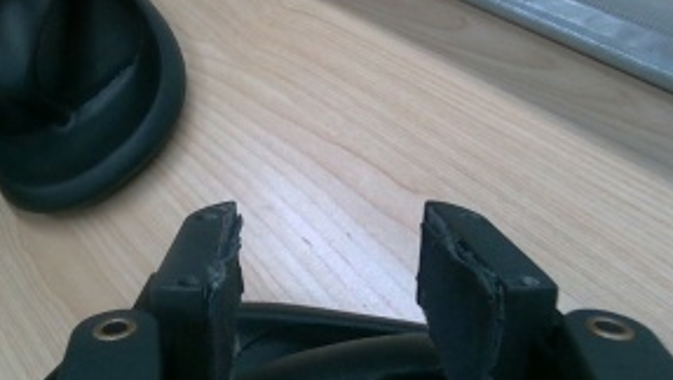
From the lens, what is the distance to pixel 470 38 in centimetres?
26.6

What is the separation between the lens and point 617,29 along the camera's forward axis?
9.85 inches

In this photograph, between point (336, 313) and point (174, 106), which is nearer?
point (336, 313)

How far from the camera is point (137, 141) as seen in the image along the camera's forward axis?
0.23 metres

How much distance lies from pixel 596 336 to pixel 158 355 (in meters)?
0.06

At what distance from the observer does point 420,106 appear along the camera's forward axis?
0.24 meters

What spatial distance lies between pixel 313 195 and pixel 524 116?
0.10m

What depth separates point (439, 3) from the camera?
284mm

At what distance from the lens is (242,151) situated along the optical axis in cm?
24.2

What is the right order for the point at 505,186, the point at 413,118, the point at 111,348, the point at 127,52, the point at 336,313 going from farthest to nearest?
the point at 127,52 → the point at 413,118 → the point at 505,186 → the point at 336,313 → the point at 111,348

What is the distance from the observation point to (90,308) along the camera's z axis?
0.671ft

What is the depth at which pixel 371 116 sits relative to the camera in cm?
24.5

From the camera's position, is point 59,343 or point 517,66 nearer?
point 59,343

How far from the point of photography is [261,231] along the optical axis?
0.712ft

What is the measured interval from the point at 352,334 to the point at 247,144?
0.11 meters

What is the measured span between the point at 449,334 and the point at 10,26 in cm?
24.1

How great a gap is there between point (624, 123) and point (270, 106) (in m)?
0.16

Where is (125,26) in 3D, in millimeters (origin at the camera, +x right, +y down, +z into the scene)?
(-115, -89, 272)

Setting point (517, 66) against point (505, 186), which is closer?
point (505, 186)

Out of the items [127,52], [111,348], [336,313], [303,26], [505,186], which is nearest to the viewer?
[111,348]

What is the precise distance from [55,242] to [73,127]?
5.8 cm

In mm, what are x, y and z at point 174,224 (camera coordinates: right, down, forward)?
(-73, 15, 224)

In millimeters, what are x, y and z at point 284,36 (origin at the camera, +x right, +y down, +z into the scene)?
(-29, -85, 284)
